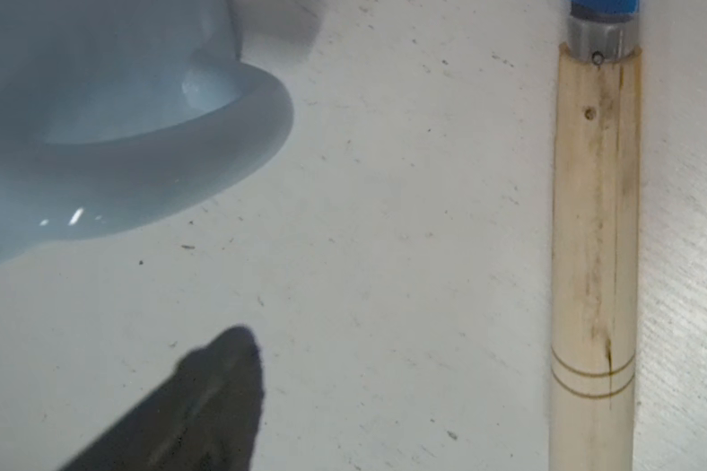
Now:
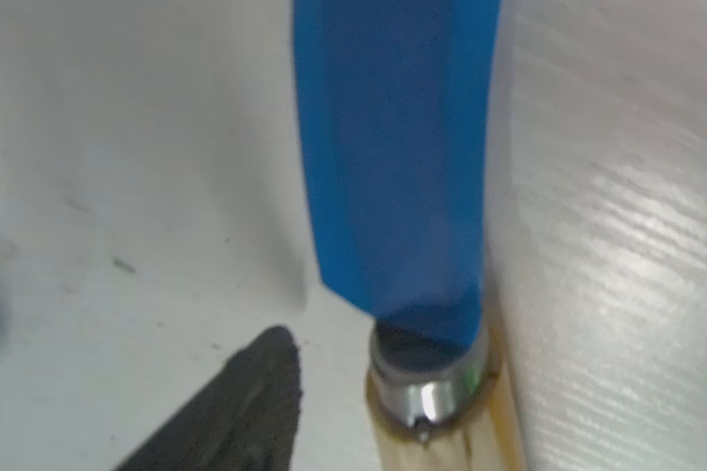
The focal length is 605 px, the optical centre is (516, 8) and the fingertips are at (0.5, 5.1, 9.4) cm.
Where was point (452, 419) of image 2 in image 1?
[614, 60]
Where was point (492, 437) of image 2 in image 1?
[628, 94]
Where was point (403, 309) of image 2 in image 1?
out of view
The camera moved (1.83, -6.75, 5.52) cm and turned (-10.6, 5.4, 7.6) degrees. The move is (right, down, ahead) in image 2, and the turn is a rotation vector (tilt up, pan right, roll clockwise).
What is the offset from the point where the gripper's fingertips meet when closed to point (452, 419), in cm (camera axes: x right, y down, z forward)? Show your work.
Same point in image 1: (614, 60)
Lens distortion: small
Without the rotation = (614, 60) rotated by (10.6, -5.4, -7.6) degrees = (555, -62)
Parallax in y = -62 − 419 = -481 px
Pixels from centre = -62 − 8 = -70 px
Depth = (focal length × move down − pixels from centre × move ahead) / parallax = (605 × (-6.75) − (-70) × 5.52) / (-481) = (-4083.75 − (-386.4)) / (-481) = -3697.35 / (-481) = 7.7 cm
Right of the camera ≈ -0.8 cm
Down from the camera ≈ 4.9 cm
Offset = (right, down, depth) − fingertips = (-0.8, 4.9, 7.7) − (0.5, 5.1, 9.4) = (-1.3, -0.2, -1.7) cm
Between the fingers? yes
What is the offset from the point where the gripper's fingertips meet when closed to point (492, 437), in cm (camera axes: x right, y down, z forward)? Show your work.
Same point in image 1: (628, 94)
Lens distortion: small
Without the rotation = (628, 94) rotated by (10.6, -5.4, -7.6) degrees = (572, -30)
Parallax in y = -30 − 437 = -467 px
Pixels from centre = -30 − 8 = -38 px
Depth = (focal length × move down − pixels from centre × move ahead) / parallax = (605 × (-6.75) − (-38) × 5.52) / (-467) = (-4083.75 − (-209.76)) / (-467) = -3873.99 / (-467) = 8.3 cm
Right of the camera ≈ -0.4 cm
Down from the camera ≈ 5.5 cm
Offset = (right, down, depth) − fingertips = (-0.4, 5.5, 8.3) − (0.5, 5.1, 9.4) = (-0.9, 0.4, -1.1) cm
Between the fingers? yes
